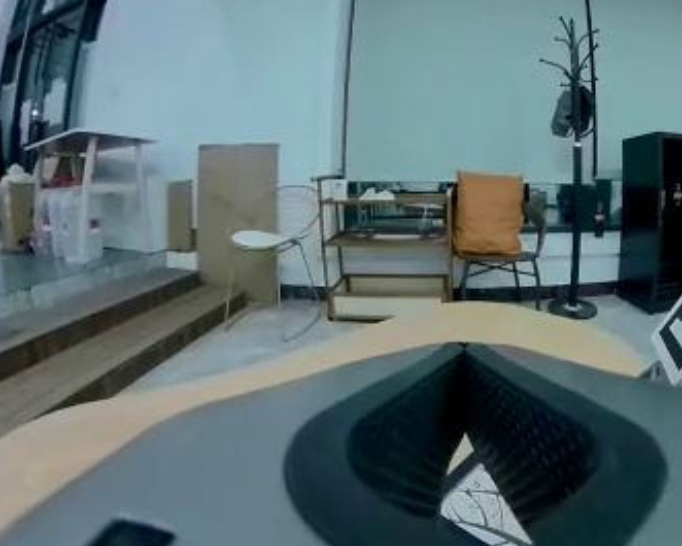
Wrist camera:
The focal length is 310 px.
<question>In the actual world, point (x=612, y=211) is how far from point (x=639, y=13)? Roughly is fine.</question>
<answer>Looks like 1.6 m.</answer>
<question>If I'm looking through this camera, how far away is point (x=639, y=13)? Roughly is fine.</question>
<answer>Close to 1.0 m.</answer>
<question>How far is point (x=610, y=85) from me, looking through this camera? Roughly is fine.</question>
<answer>Estimated at 1.3 m.</answer>
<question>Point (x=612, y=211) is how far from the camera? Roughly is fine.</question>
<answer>Looks like 1.6 m.</answer>
